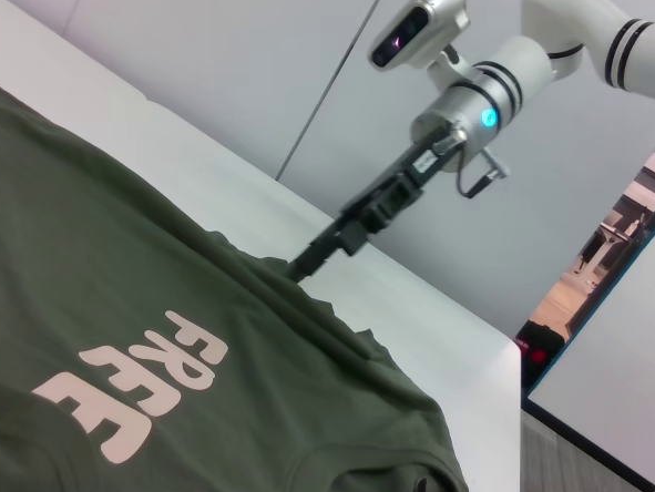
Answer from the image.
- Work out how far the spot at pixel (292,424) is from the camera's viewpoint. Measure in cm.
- 38.5 centimeters
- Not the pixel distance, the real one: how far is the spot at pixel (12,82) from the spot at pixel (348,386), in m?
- 0.459 meters
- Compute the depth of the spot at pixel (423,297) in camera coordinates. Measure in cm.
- 79.8 centimeters
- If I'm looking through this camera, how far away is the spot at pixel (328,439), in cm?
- 39.2 centimeters
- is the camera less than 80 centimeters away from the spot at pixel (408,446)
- yes
